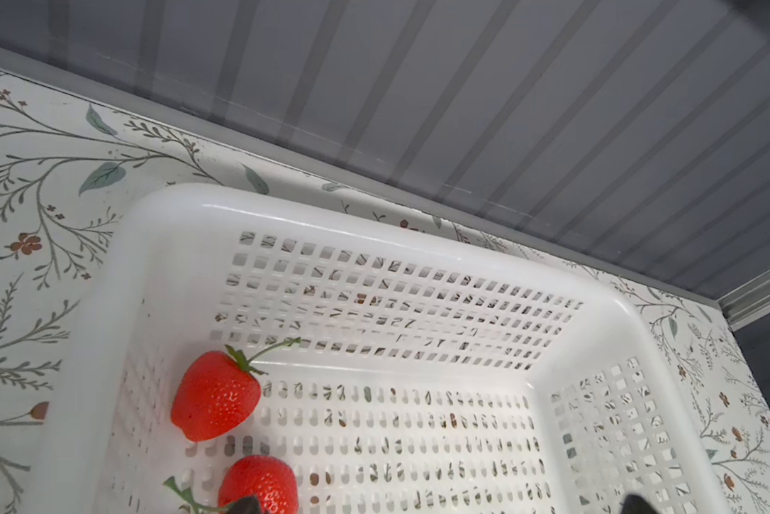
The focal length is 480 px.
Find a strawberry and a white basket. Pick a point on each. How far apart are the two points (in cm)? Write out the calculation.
Strawberry: pixel (218, 388), depth ≈ 24.7 cm
White basket: pixel (469, 412), depth ≈ 36.2 cm
Difference across the image ≈ 14.6 cm
Depth difference = 36.2 - 24.7 = 11.5 cm
Distance = √(difference across the image² + depth difference²) = √(14.6² + 11.5²) = 18.6 cm
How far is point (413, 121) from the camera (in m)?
0.44
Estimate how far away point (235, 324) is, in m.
0.28
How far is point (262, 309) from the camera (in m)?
0.28
